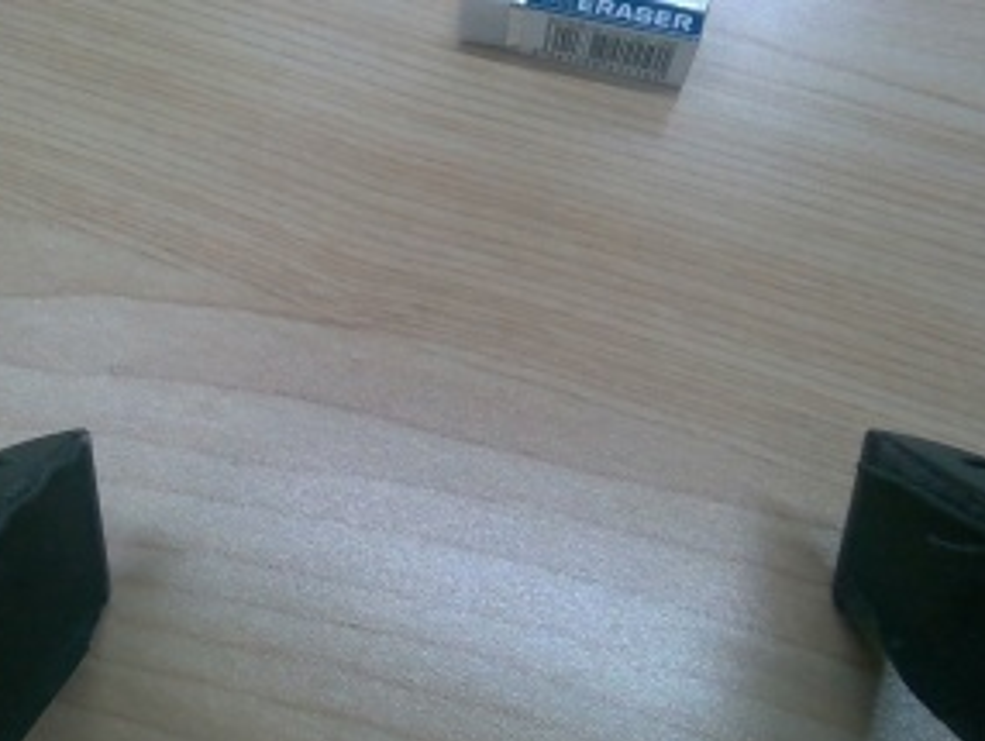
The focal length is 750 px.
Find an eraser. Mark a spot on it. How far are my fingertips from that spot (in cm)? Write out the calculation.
Where the fingertips would meet: at (460, 456), depth ≈ 11.2 cm
Eraser: at (628, 39), depth ≈ 13.1 cm
Ahead = object depth − fingertip depth = 13.1 − 11.2 = 1.9 cm
Right of the fingertips ≈ 3.1 cm
Down from the fingertips ≈ -7.2 cm
Straight-line distance = √(ahead² + right² + down²) = √(1.9² + 3.1² + (-7.2)²) = 8.1 cm
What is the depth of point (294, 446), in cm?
10.5
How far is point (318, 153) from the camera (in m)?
0.130
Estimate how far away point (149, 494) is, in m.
0.102
